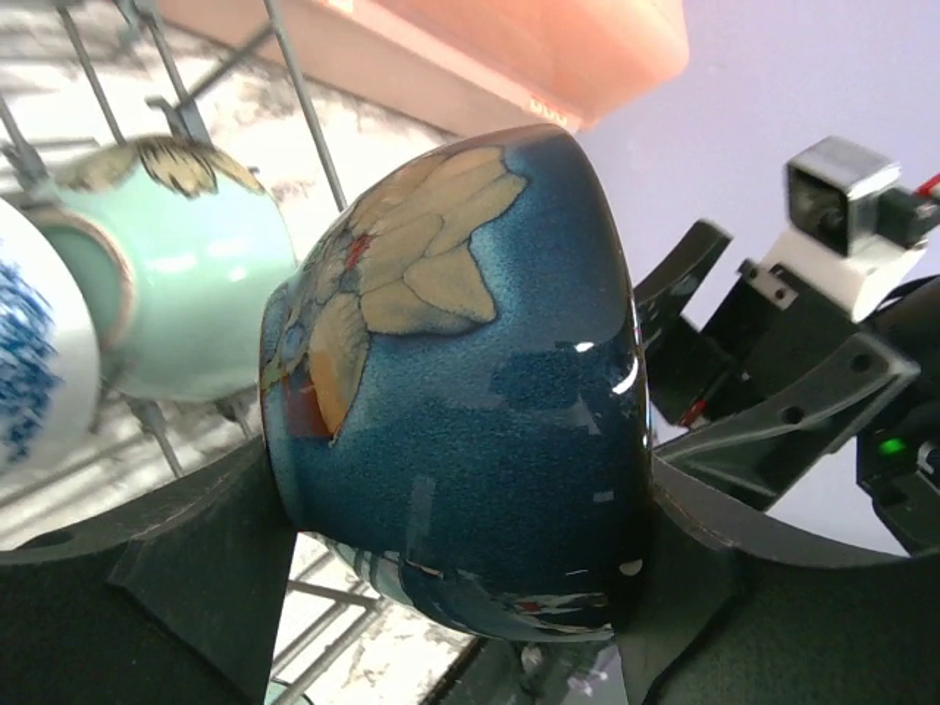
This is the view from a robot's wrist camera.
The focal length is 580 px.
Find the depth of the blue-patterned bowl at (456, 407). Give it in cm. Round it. 9
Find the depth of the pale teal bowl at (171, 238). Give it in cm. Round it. 21
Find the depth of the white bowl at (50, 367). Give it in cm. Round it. 18
